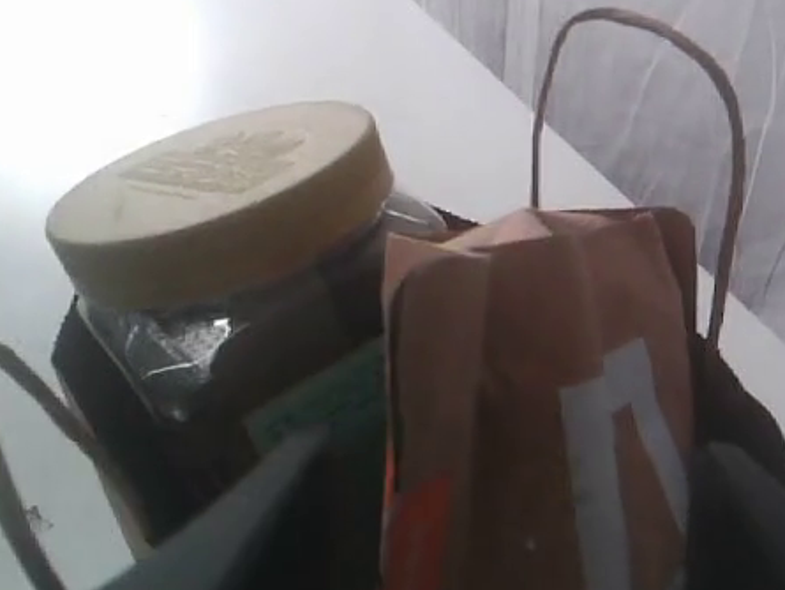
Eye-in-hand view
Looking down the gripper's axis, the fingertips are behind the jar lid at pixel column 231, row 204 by 11 centimeters.
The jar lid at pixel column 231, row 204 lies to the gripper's left.
